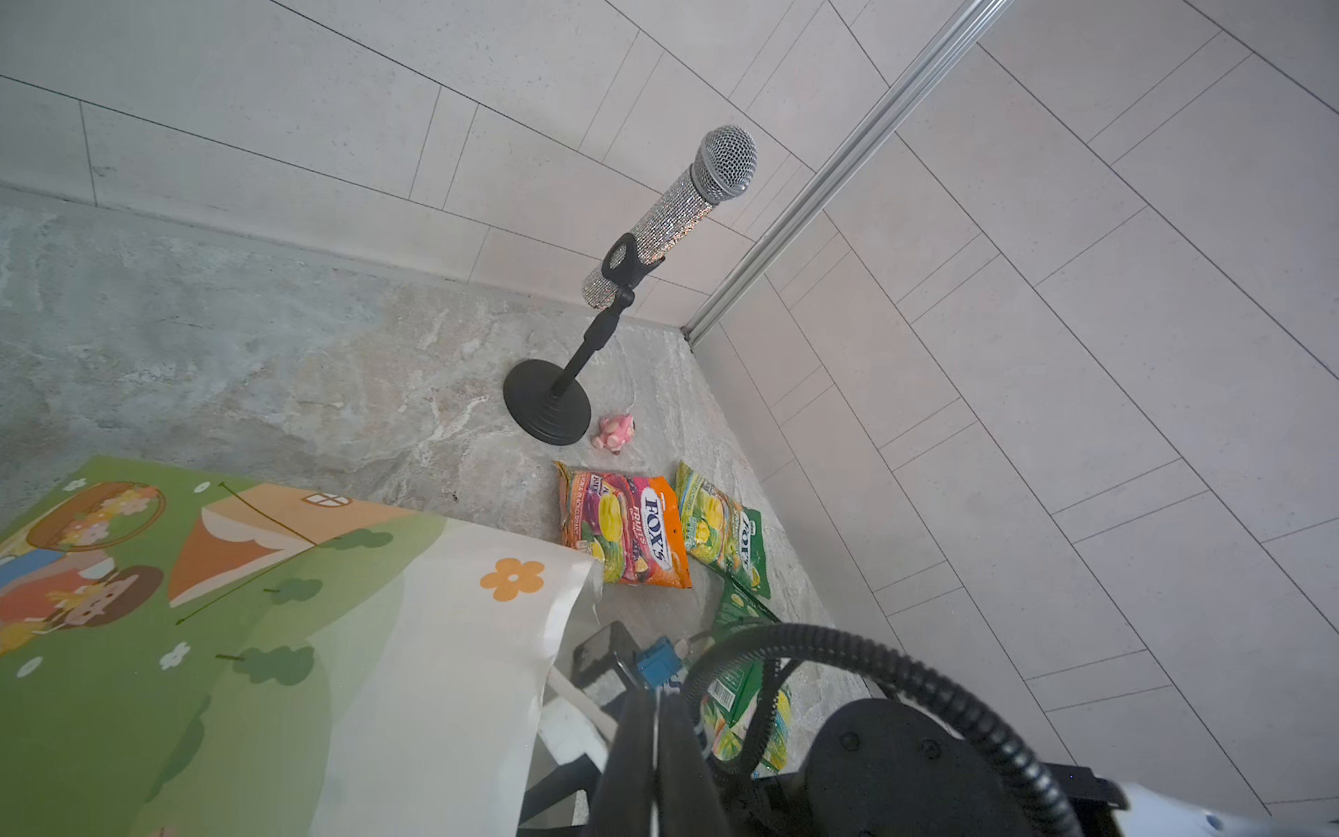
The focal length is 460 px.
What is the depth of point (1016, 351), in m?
0.605
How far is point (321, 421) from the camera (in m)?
0.410
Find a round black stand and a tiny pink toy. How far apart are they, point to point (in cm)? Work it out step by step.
Round black stand: at (551, 416), depth ≈ 56.2 cm
Tiny pink toy: at (616, 428), depth ≈ 60.1 cm
Gap in the image plane ≈ 7.6 cm
Depth gap = 60.1 − 56.2 = 3.9 cm
Straight-line distance = √(gap in the image plane² + depth gap²) = √(7.6² + 3.9²) = 8.5 cm
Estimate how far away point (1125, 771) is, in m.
0.549
